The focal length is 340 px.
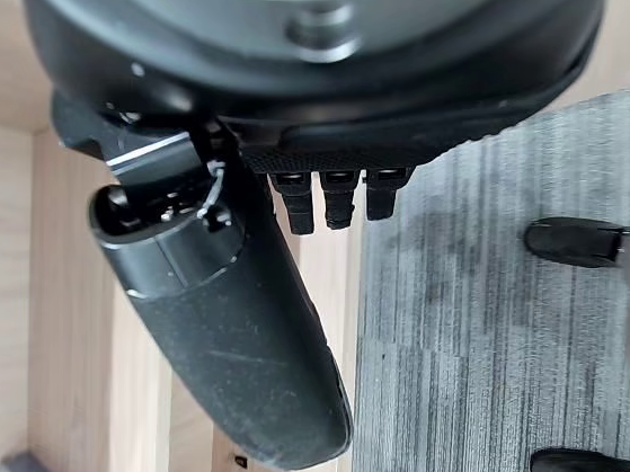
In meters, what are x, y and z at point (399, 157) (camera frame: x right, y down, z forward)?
(0.018, -0.017, 0.077)

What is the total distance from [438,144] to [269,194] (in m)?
0.037

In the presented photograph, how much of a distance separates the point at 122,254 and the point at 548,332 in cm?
64.9

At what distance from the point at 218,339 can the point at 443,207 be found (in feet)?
2.068

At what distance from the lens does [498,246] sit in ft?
1.938

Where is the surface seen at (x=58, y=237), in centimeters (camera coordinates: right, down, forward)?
(-34.2, 0.1, 44.2)

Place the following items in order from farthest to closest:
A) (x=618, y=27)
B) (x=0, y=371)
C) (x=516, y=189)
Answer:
1. (x=516, y=189)
2. (x=0, y=371)
3. (x=618, y=27)

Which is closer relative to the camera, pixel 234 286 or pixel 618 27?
pixel 234 286

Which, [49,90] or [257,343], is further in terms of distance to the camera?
[49,90]

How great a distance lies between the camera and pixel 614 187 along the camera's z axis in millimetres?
522

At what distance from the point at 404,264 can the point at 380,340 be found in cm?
16.0

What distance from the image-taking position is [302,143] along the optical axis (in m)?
0.068

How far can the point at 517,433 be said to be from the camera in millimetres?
559

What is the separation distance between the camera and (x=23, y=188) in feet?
1.577

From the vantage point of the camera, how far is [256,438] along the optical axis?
77 mm

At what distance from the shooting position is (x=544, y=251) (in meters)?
0.545

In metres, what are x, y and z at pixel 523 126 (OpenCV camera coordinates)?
(0.336, -0.176, 0.586)

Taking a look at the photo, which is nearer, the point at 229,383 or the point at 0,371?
the point at 229,383

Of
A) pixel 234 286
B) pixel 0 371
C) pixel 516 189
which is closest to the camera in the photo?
pixel 234 286

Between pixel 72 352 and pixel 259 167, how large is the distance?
471 millimetres

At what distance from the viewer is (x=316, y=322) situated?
80 millimetres

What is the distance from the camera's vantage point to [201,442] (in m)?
0.707

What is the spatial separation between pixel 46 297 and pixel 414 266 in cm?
59.4
